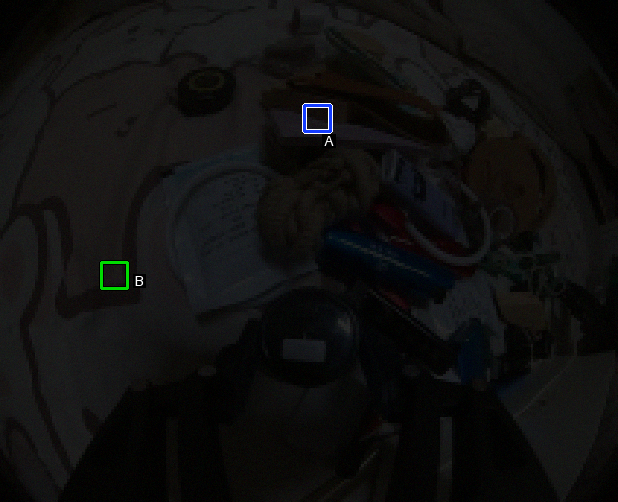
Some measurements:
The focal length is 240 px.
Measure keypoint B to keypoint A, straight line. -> 15.7 cm
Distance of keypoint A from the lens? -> 13.3 cm
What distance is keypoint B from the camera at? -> 10.3 cm
